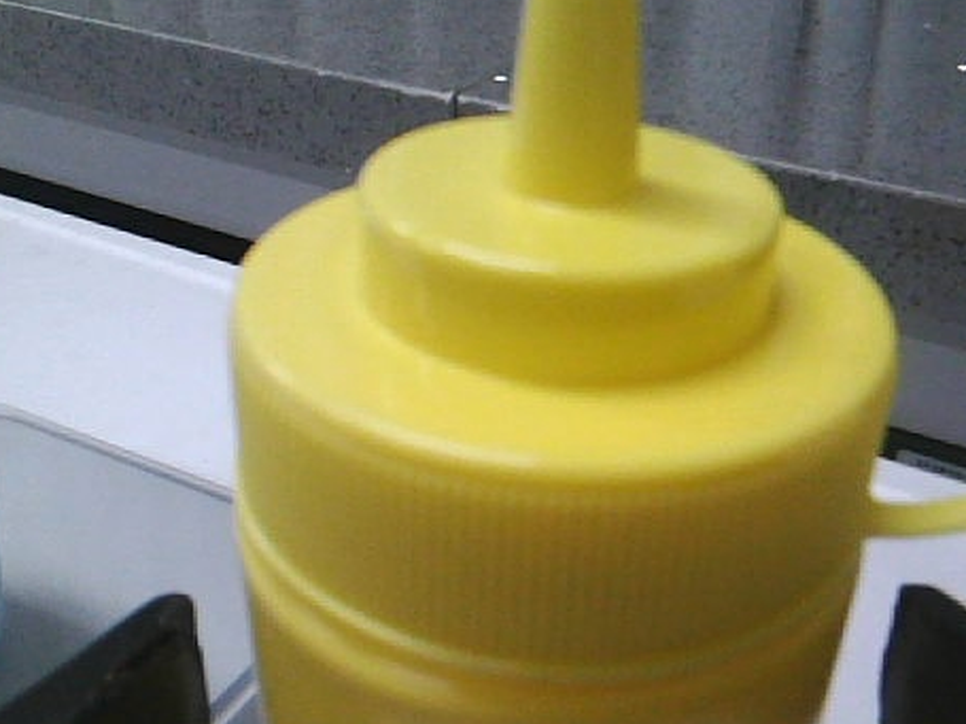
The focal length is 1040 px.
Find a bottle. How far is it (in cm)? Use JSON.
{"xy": [565, 391], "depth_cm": 7.9}
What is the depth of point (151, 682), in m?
0.099
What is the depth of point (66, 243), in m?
0.490
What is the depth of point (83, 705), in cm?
8.8
